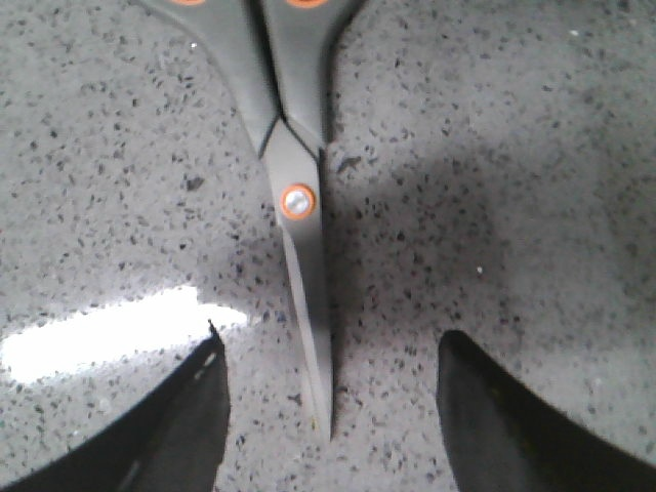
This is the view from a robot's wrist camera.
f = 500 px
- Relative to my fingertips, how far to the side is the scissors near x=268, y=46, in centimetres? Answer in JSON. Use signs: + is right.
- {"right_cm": -1.9}
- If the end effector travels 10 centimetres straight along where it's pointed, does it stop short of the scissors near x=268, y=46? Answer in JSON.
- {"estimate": false}
